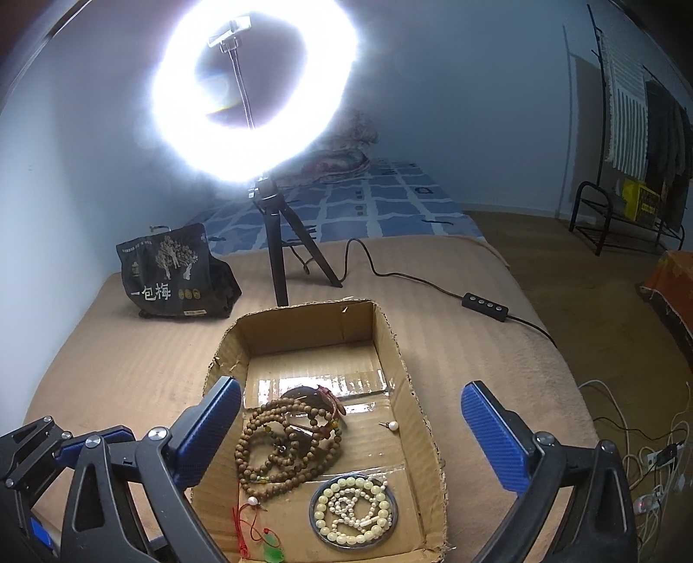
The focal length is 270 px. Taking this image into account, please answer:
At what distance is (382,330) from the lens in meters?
0.272

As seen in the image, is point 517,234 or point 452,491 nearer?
point 452,491

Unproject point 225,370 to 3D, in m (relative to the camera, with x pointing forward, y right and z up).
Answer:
(0.250, -0.129, -0.072)

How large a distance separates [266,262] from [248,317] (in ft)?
0.850

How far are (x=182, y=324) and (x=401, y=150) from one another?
1.443 m

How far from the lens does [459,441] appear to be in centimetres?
21.1

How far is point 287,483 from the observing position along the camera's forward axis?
185mm

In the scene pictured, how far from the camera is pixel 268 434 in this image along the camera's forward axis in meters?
0.227

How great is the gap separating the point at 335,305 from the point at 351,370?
0.244ft

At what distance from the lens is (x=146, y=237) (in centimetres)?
33.5

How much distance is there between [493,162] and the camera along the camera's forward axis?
4.355 ft

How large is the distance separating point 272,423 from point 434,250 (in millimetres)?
418

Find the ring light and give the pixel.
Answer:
[256, 91]

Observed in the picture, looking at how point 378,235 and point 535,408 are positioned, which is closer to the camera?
point 535,408

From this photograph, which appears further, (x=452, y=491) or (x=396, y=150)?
(x=396, y=150)

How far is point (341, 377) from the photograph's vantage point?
0.280 metres

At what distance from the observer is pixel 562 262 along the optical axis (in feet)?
3.372

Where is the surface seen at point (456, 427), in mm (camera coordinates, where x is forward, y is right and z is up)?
(224, 105, -122)
